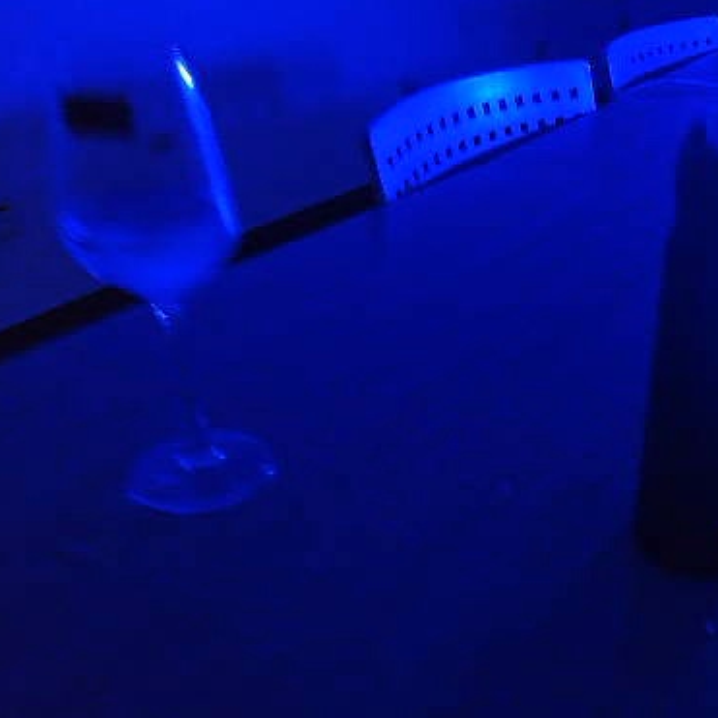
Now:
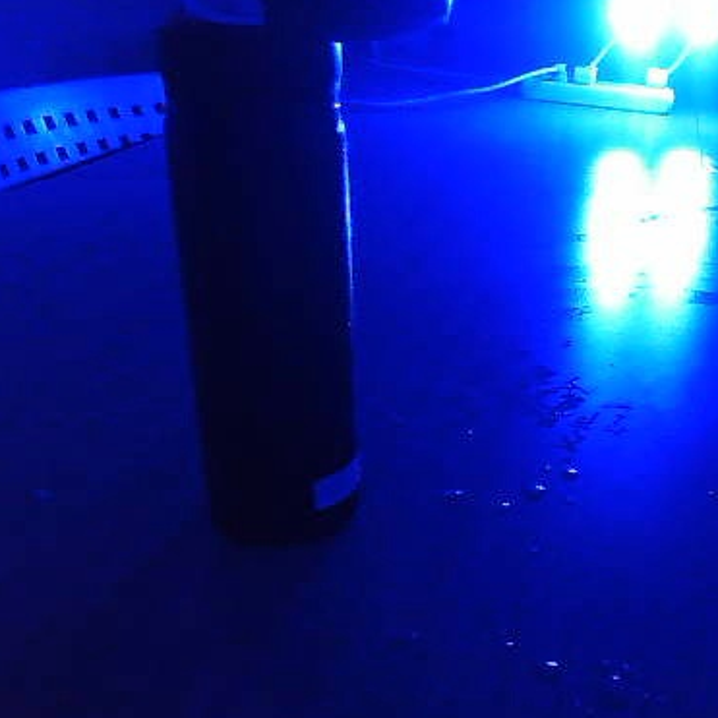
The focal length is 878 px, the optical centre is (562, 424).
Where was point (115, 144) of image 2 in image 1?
[533, 127]
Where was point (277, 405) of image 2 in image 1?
[714, 466]
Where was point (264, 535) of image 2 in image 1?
[678, 565]
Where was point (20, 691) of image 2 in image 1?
[502, 666]
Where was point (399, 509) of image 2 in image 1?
out of view
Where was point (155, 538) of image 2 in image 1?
[591, 548]
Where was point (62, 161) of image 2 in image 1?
[491, 142]
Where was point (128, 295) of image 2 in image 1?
[555, 296]
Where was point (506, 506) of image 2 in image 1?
out of view
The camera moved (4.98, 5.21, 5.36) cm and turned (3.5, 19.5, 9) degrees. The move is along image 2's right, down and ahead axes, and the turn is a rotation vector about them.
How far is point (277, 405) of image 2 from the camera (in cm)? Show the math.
Same point in image 1: (714, 466)
Lens distortion: small
Corrected for the turn = (714, 466) rotated by (-3.5, -19.5, -9) degrees = (422, 519)
Shift in x = 422 - 277 = 145 px
Pixels from centre = 422 - 562 = -140 px
Depth = (focal length · move right - pixels from centre · move ahead) / shift = (878 · 4.98 - (-140) · 5.36) / 145 = (4372.44 - (-750.4)) / 145 = 5122.84 / 145 = 35.3 cm
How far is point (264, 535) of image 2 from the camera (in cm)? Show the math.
Same point in image 1: (678, 565)
Lens distortion: small
Corrected for the turn = (678, 565) rotated by (-3.5, -19.5, -9) degrees = (402, 626)
Shift in x = 402 - 264 = 138 px
Pixels from centre = 402 - 562 = -160 px
Depth = (focal length · move right - pixels from centre · move ahead) / shift = (878 · 4.98 - (-160) · 5.36) / 138 = (4372.44 - (-857.6)) / 138 = 5230.04 / 138 = 37.9 cm
